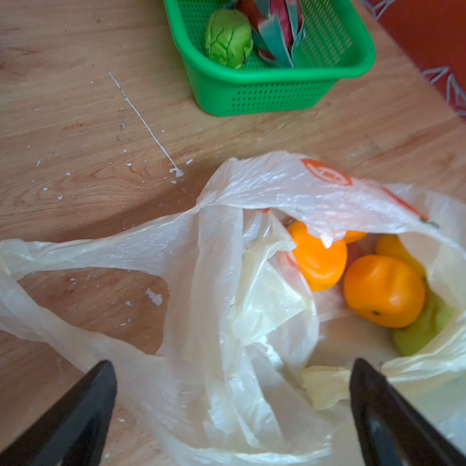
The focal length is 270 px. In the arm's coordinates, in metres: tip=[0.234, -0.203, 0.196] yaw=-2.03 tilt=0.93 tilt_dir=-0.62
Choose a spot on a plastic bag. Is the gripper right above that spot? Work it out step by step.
Plastic bag: at (263, 340)
Going straight down, the gripper lands at: (186, 366)
Offset right in the image: about 0.077 m
Offset up in the image: about 0.022 m
Image right, in the arm's axes = (cos(yaw), sin(yaw)) = (cos(-2.03), sin(-2.03)) = (-0.443, -0.896)
Image up, in the arm's axes = (-sin(yaw), cos(yaw)) = (0.896, -0.443)
Move = offset right * image right + offset up * image up = 0.077 * (-0.443, -0.896) + 0.022 * (0.896, -0.443) = (-0.014, -0.079) m
Goal = tip + move = (0.234, -0.203) + (-0.014, -0.079) = (0.220, -0.282) m
Distance to move = sqrt((-0.014)^2 + (-0.079)^2) = 0.080 m
Lined up (within 0.02 m)? 0.080 >= 0.02, so no
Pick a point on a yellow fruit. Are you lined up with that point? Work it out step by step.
Yellow fruit: at (391, 248)
Going straight down, the gripper lands at: (186, 366)
Offset right in the image: about 0.220 m
Offset up in the image: about 0.110 m
Image right, in the arm's axes = (cos(yaw), sin(yaw)) = (cos(-2.03), sin(-2.03)) = (-0.443, -0.896)
Image up, in the arm's axes = (-sin(yaw), cos(yaw)) = (0.896, -0.443)
Move = offset right * image right + offset up * image up = 0.220 * (-0.443, -0.896) + 0.110 * (0.896, -0.443) = (0.001, -0.246) m
Goal = tip + move = (0.234, -0.203) + (0.001, -0.246) = (0.235, -0.449) m
Distance to move = sqrt(0.001^2 + (-0.246)^2) = 0.246 m
Lined up (within 0.02 m)? 0.246 >= 0.02, so no
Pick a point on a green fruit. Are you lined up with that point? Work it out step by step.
Green fruit: at (413, 336)
Going straight down, the gripper lands at: (186, 366)
Offset right in the image: about 0.227 m
Offset up in the image: about 0.023 m
Image right, in the arm's axes = (cos(yaw), sin(yaw)) = (cos(-2.03), sin(-2.03)) = (-0.443, -0.896)
Image up, in the arm's axes = (-sin(yaw), cos(yaw)) = (0.896, -0.443)
Move = offset right * image right + offset up * image up = 0.227 * (-0.443, -0.896) + 0.023 * (0.896, -0.443) = (-0.080, -0.214) m
Goal = tip + move = (0.234, -0.203) + (-0.080, -0.214) = (0.154, -0.417) m
Distance to move = sqrt((-0.080)^2 + (-0.214)^2) = 0.228 m
Lined up (within 0.02 m)? 0.228 >= 0.02, so no
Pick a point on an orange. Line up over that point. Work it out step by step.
Orange: at (383, 288)
Going straight down, the gripper lands at: (186, 366)
Offset right in the image: about 0.184 m
Offset up in the image: about 0.063 m
Image right, in the arm's axes = (cos(yaw), sin(yaw)) = (cos(-2.03), sin(-2.03)) = (-0.443, -0.896)
Image up, in the arm's axes = (-sin(yaw), cos(yaw)) = (0.896, -0.443)
Move = offset right * image right + offset up * image up = 0.184 * (-0.443, -0.896) + 0.063 * (0.896, -0.443) = (-0.025, -0.193) m
Goal = tip + move = (0.234, -0.203) + (-0.025, -0.193) = (0.209, -0.396) m
Distance to move = sqrt((-0.025)^2 + (-0.193)^2) = 0.195 m
Lined up to begin with (within 0.02 m)? 0.195 >= 0.02, so no
